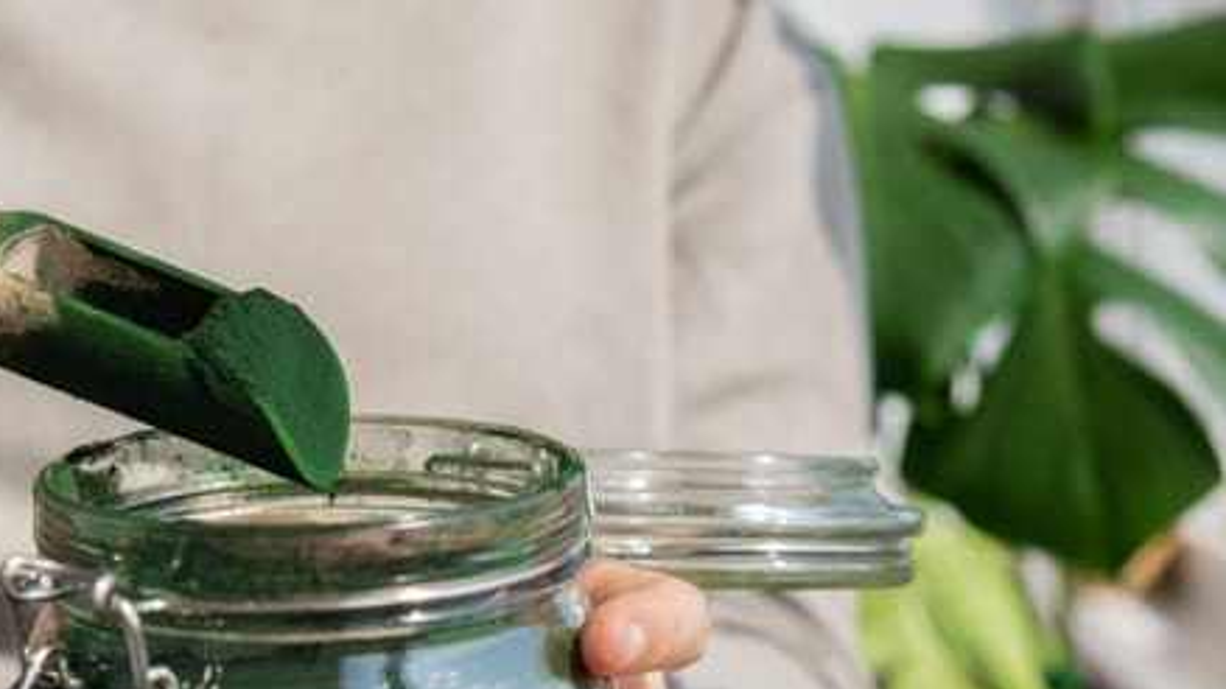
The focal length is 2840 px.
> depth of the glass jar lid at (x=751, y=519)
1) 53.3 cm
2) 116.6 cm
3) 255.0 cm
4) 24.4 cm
1) 53.3 cm
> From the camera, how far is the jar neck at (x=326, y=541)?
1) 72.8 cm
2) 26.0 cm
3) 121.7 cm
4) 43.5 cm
4) 43.5 cm
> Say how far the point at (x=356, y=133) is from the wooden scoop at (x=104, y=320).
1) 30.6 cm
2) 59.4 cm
1) 30.6 cm
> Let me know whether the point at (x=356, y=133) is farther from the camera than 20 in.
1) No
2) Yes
2) Yes
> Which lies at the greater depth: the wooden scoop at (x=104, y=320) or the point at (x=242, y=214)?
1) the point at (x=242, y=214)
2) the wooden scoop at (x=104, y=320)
1) the point at (x=242, y=214)
